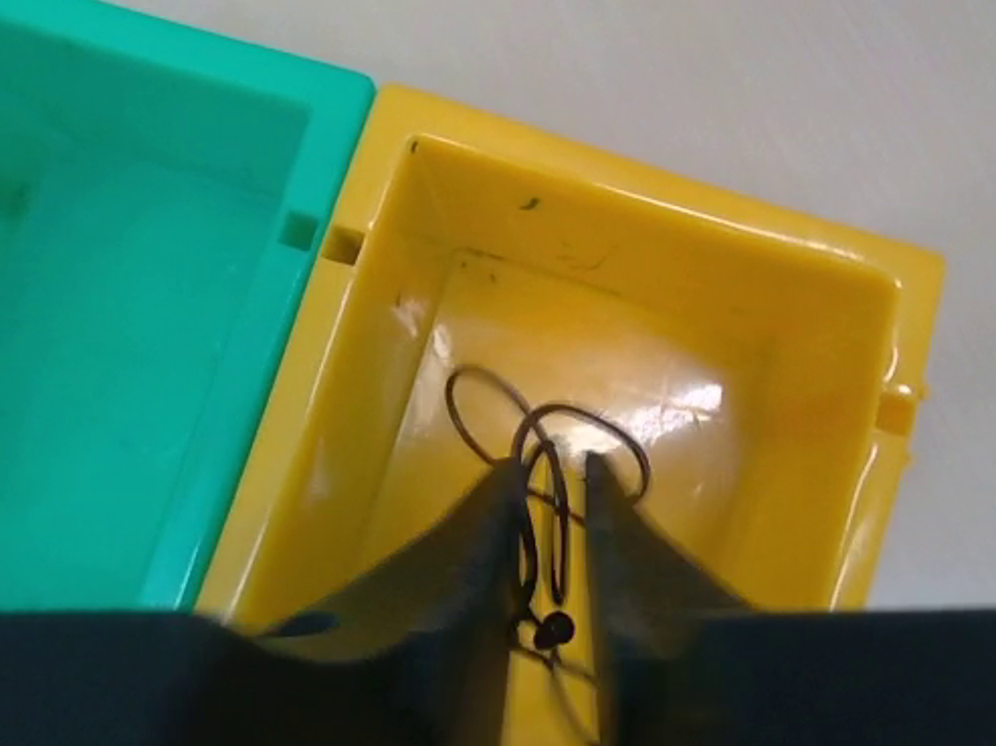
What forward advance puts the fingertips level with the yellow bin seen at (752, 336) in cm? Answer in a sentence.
Counting only the direction the gripper points, the yellow bin is ahead of the jaw tips by 6.4 centimetres.
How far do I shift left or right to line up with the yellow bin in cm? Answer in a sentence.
The TCP must translate sideways to align with the yellow bin, by 5.2 centimetres to the right.
